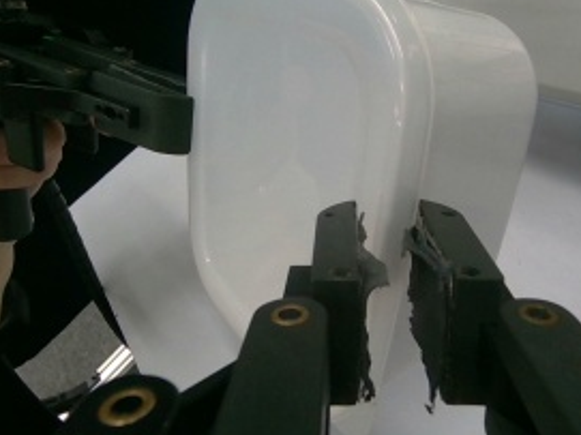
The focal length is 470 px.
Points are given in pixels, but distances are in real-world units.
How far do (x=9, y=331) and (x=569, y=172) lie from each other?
0.44 metres

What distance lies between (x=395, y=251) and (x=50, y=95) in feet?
0.50

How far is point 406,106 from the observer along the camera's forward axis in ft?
0.29

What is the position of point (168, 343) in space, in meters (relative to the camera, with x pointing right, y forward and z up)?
(-0.079, 0.318, -0.083)

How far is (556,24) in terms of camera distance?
27.9 centimetres

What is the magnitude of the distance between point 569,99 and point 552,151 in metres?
0.03

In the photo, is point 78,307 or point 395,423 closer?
point 395,423

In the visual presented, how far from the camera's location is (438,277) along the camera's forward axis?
0.258 ft

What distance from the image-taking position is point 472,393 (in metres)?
0.08

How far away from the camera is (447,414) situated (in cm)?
19.9

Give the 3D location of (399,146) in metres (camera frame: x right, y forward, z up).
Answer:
(0.022, 0.092, 0.014)

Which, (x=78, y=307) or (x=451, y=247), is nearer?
(x=451, y=247)

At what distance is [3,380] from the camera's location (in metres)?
0.44

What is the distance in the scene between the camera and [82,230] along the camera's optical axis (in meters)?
0.47

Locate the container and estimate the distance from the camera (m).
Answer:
(344,140), 0.112 m

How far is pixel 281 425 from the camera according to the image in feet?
0.16

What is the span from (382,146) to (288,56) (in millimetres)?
52

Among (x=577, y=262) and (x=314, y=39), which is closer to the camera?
(x=314, y=39)
